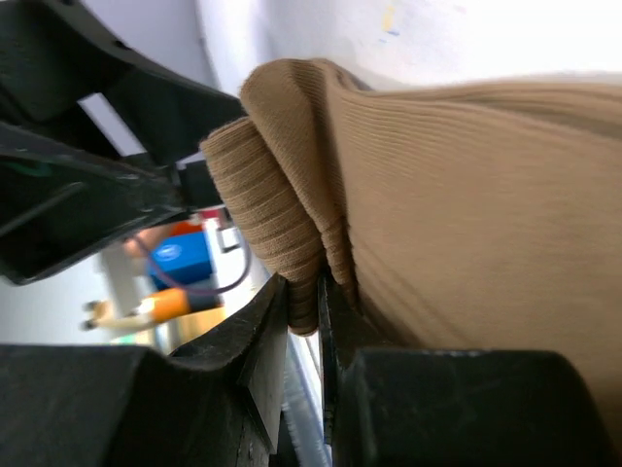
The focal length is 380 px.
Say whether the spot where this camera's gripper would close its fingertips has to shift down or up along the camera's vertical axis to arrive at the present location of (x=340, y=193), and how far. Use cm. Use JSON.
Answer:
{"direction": "up", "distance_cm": 3.0}

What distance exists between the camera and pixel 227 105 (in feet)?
0.621

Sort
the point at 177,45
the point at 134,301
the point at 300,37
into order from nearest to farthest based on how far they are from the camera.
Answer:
1. the point at 300,37
2. the point at 177,45
3. the point at 134,301

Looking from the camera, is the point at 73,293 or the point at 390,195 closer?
the point at 390,195

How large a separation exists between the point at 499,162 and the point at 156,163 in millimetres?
208

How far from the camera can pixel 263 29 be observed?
0.198 m

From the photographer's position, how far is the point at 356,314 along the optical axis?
0.098m

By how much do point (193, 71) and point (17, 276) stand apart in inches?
24.11

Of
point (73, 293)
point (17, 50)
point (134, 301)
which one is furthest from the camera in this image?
point (73, 293)

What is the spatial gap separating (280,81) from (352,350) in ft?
0.269

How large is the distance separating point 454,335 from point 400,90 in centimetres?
5.5

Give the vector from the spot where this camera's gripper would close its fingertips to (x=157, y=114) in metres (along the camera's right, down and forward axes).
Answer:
(-0.080, -0.081, 0.053)

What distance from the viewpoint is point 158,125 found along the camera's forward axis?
0.206 meters

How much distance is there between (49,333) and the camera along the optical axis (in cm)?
277.6

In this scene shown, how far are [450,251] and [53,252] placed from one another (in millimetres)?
164

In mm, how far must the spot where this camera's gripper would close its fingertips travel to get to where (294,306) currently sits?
16

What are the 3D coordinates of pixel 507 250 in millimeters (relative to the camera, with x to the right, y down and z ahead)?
(31, 3, 62)

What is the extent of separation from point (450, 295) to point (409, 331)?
0.024 meters

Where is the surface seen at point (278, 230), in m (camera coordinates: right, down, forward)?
(-0.013, 0.000, 0.125)

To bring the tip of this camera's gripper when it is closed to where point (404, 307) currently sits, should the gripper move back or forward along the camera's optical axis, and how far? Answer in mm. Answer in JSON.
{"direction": "back", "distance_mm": 49}

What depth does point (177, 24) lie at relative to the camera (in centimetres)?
61.0

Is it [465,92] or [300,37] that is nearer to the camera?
[465,92]

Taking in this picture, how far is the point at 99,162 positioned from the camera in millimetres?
137

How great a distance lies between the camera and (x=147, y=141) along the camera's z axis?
21.5 cm

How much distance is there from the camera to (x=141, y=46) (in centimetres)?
61.9

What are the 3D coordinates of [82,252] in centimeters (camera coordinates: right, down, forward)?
(-10.0, 0.9, 16.0)

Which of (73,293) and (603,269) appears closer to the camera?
(603,269)
